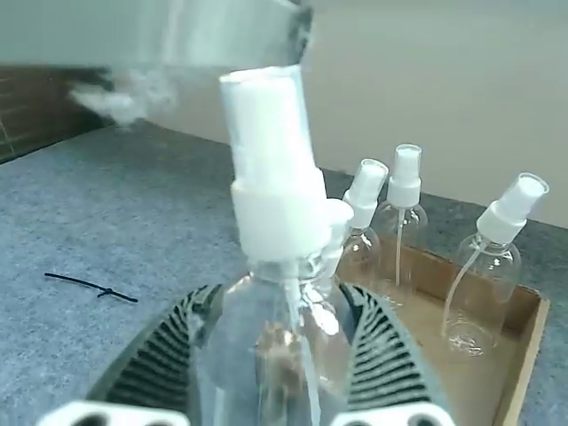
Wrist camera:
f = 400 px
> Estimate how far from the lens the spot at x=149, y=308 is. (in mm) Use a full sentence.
In camera coordinates, the spot at x=149, y=308 has a depth of 346 mm.
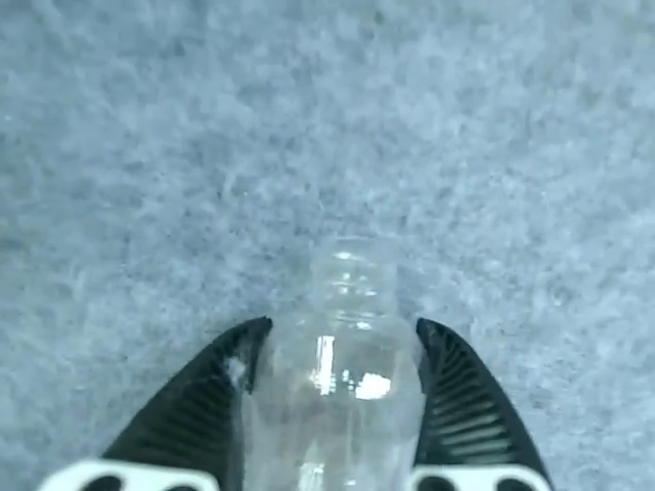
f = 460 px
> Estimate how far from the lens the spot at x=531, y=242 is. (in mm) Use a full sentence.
In camera coordinates, the spot at x=531, y=242 has a depth of 118 mm.
